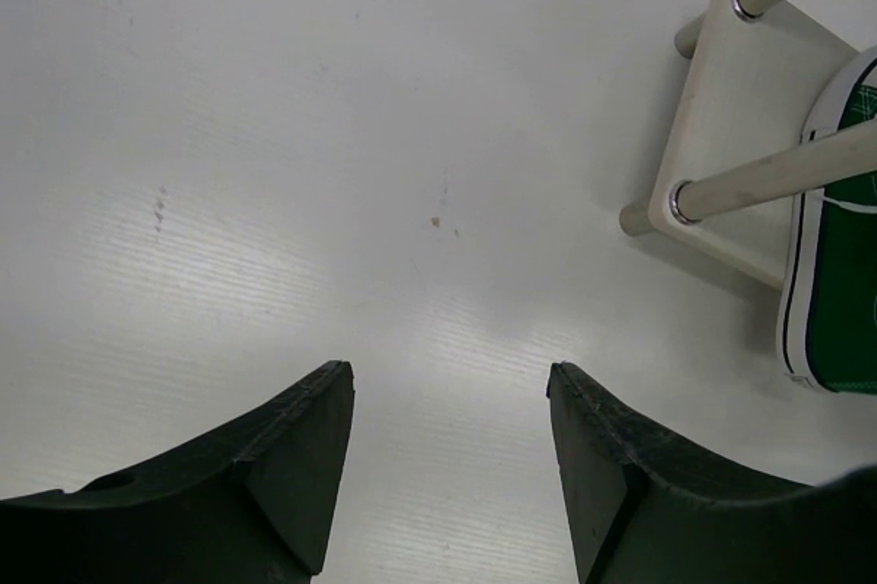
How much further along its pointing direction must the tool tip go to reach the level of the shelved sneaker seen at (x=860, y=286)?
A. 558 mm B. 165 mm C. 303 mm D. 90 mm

B.

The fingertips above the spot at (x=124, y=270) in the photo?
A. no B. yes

A.

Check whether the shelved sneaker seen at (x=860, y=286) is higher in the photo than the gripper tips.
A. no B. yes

B.

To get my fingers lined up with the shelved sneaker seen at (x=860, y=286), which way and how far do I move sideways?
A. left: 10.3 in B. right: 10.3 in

B.

